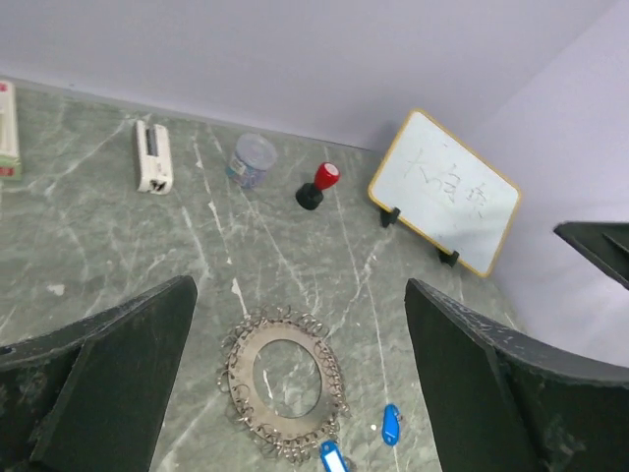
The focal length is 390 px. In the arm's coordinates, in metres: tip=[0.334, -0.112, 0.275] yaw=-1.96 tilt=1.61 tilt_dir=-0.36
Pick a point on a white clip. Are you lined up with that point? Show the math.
White clip: at (153, 169)
Going straight down, the gripper lands at: (148, 445)
Error right in the image ≈ -0.087 m
Error up in the image ≈ 0.277 m
Image right, in the arm's axes = (cos(yaw), sin(yaw)) = (cos(-1.96), sin(-1.96)) = (-0.379, -0.925)
Image up, in the arm's axes = (-sin(yaw), cos(yaw)) = (0.925, -0.379)
Move = error right × image right + error up × image up = -0.087 × (-0.379, -0.925) + 0.277 × (0.925, -0.379) = (0.289, -0.025) m
Goal = tip + move = (0.334, -0.112) + (0.289, -0.025) = (0.623, -0.137) m
Distance to move = √(0.289² + (-0.025)²) = 0.290 m
Lined up (within 0.02 m)? 0.290 ≥ 0.02, so no
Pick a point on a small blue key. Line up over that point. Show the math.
Small blue key: at (391, 413)
Going straight down, the gripper lands at: (148, 445)
Error right in the image ≈ 0.268 m
Error up in the image ≈ 0.076 m
Image right, in the arm's axes = (cos(yaw), sin(yaw)) = (cos(-1.96), sin(-1.96)) = (-0.379, -0.925)
Image up, in the arm's axes = (-sin(yaw), cos(yaw)) = (0.925, -0.379)
Move = error right × image right + error up × image up = 0.268 × (-0.379, -0.925) + 0.076 × (0.925, -0.379) = (-0.031, -0.277) m
Goal = tip + move = (0.334, -0.112) + (-0.031, -0.277) = (0.303, -0.389) m
Distance to move = √((-0.031)² + (-0.277)²) = 0.279 m
Lined up before the move (within 0.02 m)? 0.279 ≥ 0.02, so no
